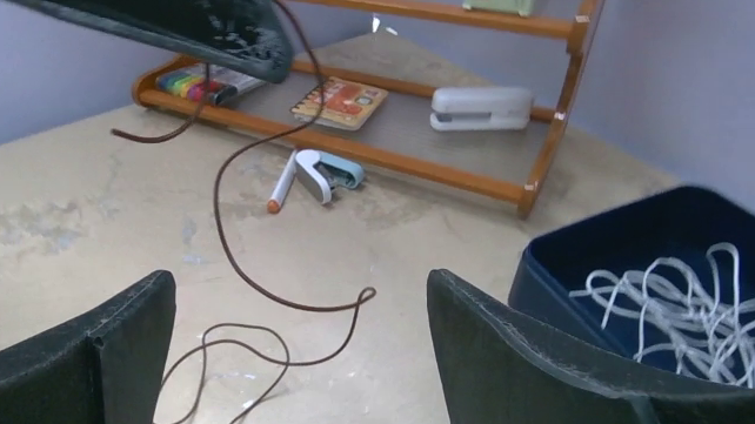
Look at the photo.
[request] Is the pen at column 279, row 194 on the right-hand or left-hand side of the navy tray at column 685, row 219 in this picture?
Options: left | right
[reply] left
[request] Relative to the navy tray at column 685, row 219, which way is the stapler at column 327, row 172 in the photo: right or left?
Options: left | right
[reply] left
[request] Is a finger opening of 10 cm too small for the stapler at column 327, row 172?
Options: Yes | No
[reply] No
